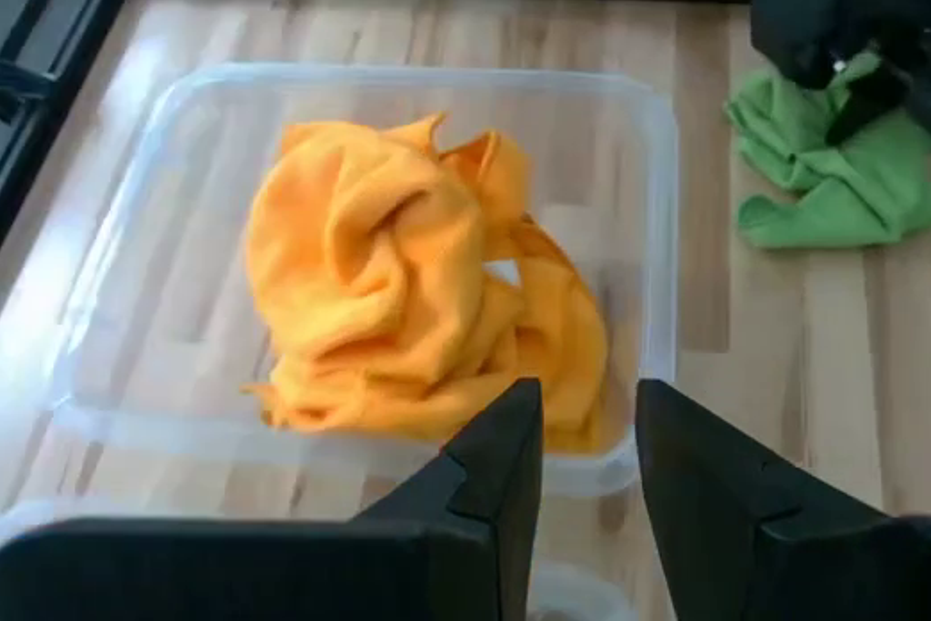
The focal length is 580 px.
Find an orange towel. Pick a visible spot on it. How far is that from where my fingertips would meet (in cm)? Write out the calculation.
Where the fingertips would meet: at (596, 409), depth ≈ 11.0 cm
Orange towel: at (409, 332), depth ≈ 22.9 cm
Ahead = object depth - fingertip depth = 22.9 - 11.0 = 11.9 cm
Right of the fingertips ≈ -6.3 cm
Down from the fingertips ≈ -0.9 cm
Total distance = √(ahead² + right² + down²) = √(11.9² + (-6.3)² + (-0.9)²) = 13.5 cm
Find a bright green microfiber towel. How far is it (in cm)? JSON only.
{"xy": [869, 202], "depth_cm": 37.2}
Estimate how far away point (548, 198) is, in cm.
41.5
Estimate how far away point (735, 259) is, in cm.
39.1
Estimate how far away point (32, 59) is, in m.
0.48
